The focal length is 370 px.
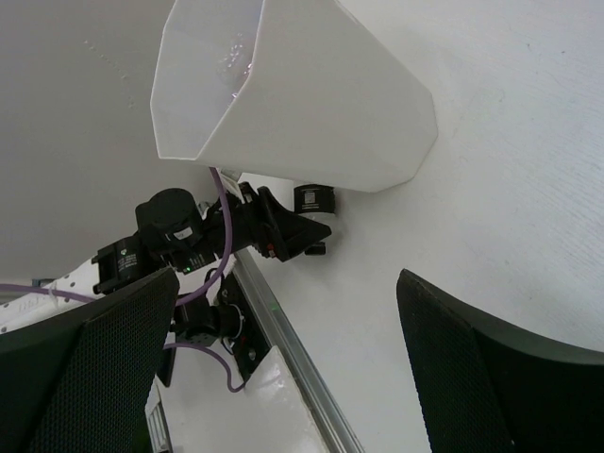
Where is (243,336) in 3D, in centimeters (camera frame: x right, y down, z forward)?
(-11.2, 20.0, 71.1)

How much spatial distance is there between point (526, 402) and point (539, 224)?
362mm

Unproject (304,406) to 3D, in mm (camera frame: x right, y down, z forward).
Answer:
(3, 270, 570)

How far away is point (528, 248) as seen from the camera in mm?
370

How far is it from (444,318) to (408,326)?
0.04m

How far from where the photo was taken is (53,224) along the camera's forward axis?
766 millimetres

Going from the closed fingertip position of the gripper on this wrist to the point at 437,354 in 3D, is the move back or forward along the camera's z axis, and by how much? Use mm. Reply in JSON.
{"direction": "back", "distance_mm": 45}

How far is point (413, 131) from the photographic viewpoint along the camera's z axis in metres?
0.43

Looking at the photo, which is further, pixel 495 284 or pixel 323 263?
pixel 323 263

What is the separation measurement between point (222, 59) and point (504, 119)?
0.33 metres

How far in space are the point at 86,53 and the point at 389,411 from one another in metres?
0.70

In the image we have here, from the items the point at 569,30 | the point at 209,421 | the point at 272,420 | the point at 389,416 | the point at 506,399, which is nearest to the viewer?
the point at 506,399

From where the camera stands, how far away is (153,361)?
0.12 metres

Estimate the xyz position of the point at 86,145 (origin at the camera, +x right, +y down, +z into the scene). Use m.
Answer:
(-0.406, -0.163, 0.689)

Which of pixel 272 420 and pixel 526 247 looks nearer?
pixel 526 247

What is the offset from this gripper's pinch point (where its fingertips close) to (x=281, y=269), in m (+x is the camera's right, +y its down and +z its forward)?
(-0.030, 0.050, 0.511)

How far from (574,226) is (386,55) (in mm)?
250

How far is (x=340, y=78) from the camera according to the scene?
12.68 inches

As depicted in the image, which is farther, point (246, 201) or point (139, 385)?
point (246, 201)

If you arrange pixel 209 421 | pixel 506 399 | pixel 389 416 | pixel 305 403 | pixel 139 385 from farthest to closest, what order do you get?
pixel 209 421 → pixel 305 403 → pixel 389 416 → pixel 139 385 → pixel 506 399

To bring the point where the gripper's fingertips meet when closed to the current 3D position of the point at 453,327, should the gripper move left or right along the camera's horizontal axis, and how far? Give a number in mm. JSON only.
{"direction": "right", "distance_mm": 45}

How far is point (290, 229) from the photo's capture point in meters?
0.49

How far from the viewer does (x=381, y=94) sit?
374mm

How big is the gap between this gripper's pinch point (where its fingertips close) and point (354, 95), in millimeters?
245

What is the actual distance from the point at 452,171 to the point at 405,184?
0.07m

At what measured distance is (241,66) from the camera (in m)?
0.45

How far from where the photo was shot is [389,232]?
0.50 m
